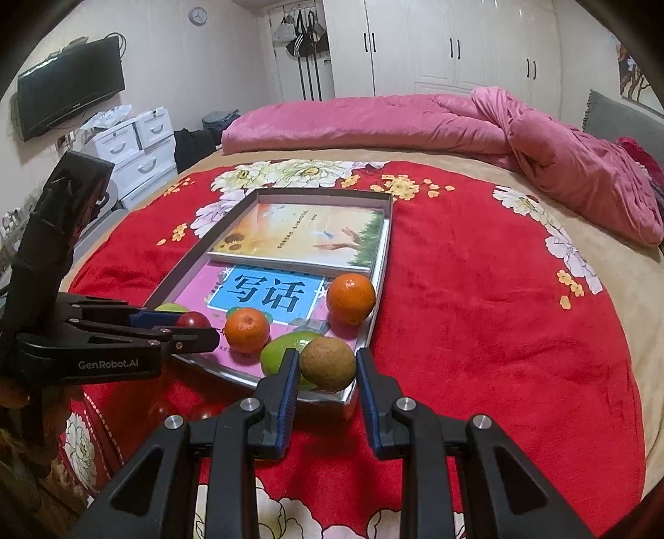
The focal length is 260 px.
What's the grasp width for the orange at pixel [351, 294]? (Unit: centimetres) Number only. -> 4.0
